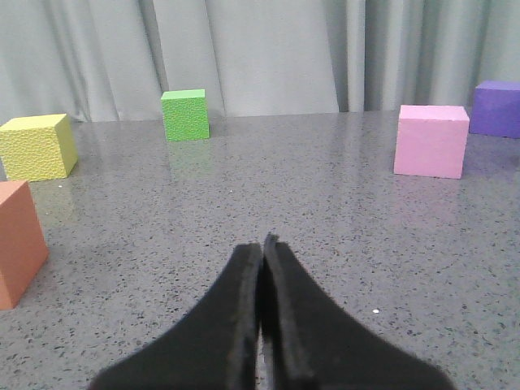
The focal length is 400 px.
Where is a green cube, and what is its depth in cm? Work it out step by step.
Location: (184, 107)
Endpoints: (182, 90), (187, 140)
Apparent size = √((187 − 182)² + (140 − 90)²) = 50 px
True size ≈ 7.1 cm
Depth = focal length × true size / apparent size = 400 × 7.1 / 50 = 56.8 cm
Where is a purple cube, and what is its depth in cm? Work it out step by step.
Location: (496, 114)
Endpoints: (494, 135), (497, 81)
Apparent size = √((497 − 494)² + (135 − 81)²) = 54 px
True size ≈ 7.2 cm
Depth = focal length × true size / apparent size = 400 × 7.2 / 54 = 53.3 cm
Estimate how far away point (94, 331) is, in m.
0.226
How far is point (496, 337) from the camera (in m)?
0.207
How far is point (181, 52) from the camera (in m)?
0.643
